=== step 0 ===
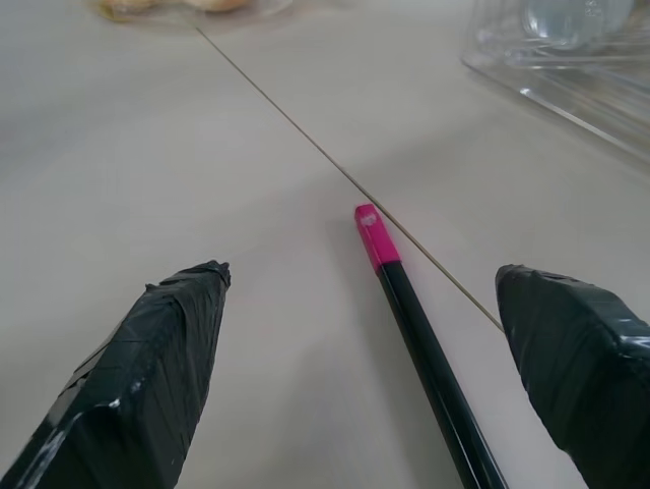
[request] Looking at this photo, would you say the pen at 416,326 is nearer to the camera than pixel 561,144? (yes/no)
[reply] yes
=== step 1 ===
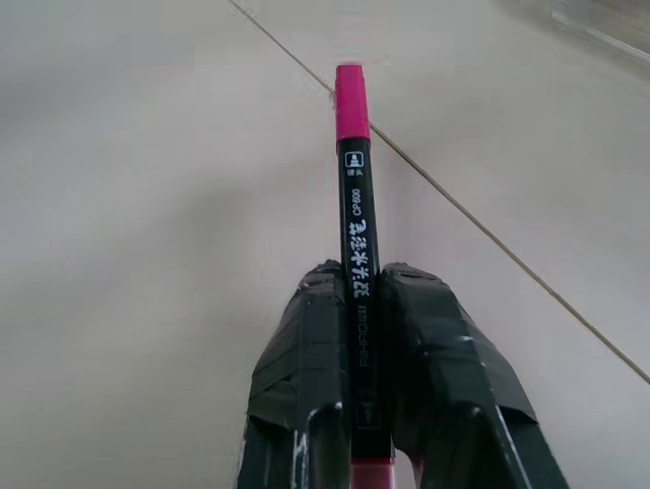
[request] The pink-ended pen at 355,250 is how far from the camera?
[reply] Approximately 92 mm.
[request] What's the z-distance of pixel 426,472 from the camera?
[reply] Estimated at 62 mm.
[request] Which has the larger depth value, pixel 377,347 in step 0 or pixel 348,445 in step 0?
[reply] Pixel 377,347 in step 0 is the farther one.
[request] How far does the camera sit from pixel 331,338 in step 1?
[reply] Pixel 331,338 in step 1 sits about 64 mm away.
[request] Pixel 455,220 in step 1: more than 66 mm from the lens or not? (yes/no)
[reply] yes
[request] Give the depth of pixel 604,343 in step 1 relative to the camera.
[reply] Around 110 mm.
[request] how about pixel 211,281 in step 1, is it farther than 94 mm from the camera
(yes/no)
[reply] yes
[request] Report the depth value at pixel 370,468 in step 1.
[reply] Looks like 76 mm.
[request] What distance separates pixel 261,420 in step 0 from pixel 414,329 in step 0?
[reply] Just about 58 mm.
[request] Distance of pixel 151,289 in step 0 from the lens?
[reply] About 79 mm from the camera.
